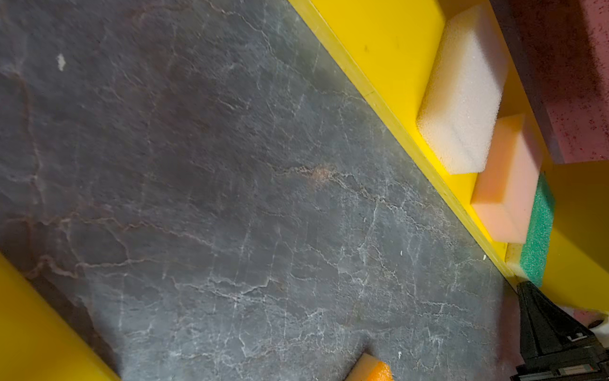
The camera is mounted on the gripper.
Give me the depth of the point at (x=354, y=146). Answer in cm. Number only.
23.6
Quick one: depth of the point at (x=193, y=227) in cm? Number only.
15.4
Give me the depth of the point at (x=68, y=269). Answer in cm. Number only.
11.8
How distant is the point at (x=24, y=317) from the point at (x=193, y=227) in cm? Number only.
7.3
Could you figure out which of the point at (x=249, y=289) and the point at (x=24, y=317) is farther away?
point at (x=249, y=289)
